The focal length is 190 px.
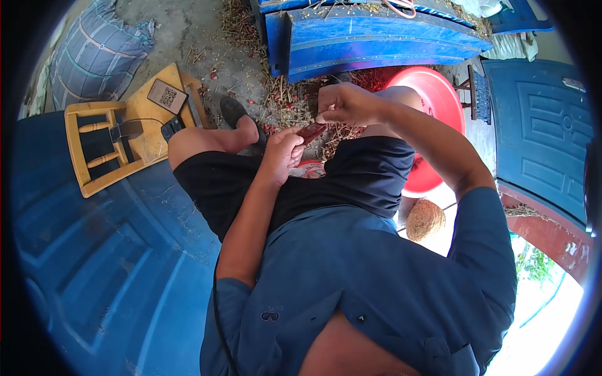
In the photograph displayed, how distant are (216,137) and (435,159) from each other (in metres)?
0.467

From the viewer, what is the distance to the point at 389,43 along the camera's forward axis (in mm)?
389

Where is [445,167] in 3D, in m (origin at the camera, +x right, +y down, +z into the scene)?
(0.241, -0.032, 0.268)

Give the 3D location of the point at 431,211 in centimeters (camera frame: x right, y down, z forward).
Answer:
(73.8, 15.0, 95.1)

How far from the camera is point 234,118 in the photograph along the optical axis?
2.464ft

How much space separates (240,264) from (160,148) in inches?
18.90

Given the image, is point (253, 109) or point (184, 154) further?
point (253, 109)

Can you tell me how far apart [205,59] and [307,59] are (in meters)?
0.619

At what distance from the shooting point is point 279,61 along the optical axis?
0.424 m

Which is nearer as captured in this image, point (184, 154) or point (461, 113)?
point (184, 154)

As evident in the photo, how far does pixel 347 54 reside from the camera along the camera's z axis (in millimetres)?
432

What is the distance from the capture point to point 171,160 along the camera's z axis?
0.333 metres

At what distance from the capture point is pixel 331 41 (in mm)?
352

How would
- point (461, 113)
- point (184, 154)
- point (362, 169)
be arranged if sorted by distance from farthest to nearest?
point (461, 113)
point (362, 169)
point (184, 154)

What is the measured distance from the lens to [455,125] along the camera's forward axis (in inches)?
33.44

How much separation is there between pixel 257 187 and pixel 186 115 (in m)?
0.376

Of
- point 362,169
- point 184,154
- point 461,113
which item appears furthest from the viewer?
point 461,113

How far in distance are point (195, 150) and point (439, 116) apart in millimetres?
1241

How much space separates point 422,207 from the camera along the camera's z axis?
103.5 centimetres

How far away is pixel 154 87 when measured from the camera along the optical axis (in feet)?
1.378

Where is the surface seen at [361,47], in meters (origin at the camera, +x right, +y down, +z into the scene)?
(0.148, -0.370, 0.398)

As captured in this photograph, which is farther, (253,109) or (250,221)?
(253,109)

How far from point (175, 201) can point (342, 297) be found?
745 mm
